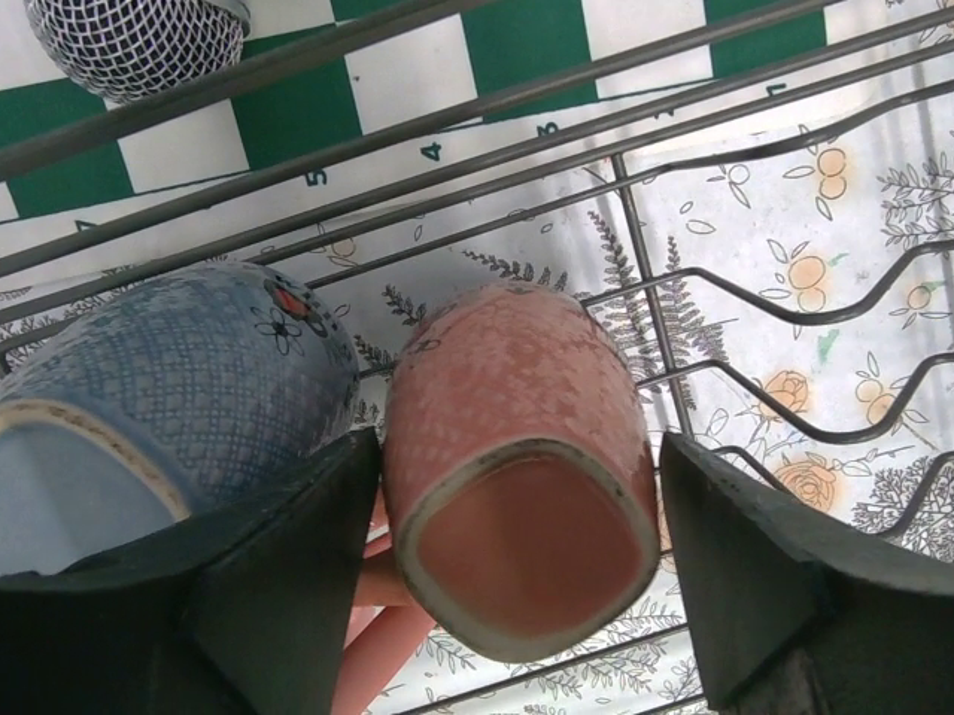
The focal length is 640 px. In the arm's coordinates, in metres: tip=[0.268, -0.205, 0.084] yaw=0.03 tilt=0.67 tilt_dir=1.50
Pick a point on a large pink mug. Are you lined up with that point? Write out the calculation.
Large pink mug: pixel (516, 447)
Spot straight below the gripper: (516, 444)
Gap right in the picture: about -0.003 m
Gap up in the picture: about 0.014 m
Picture right, in the arm's axes = (cos(yaw), sin(yaw)) = (cos(0.03), sin(0.03)) = (1.000, 0.030)
Picture up, in the arm's axes = (-sin(yaw), cos(yaw)) = (-0.030, 1.000)
Move = gap right * picture right + gap up * picture up = -0.003 * (1.000, 0.030) + 0.014 * (-0.030, 1.000) = (-0.003, 0.014) m
Target = tip + move = (0.268, -0.205) + (-0.003, 0.014) = (0.265, -0.191) m
Length of the move = sqrt((-0.003)^2 + 0.014^2) = 0.014 m
Lined up (within 0.02 m)? 0.014 < 0.02, so yes
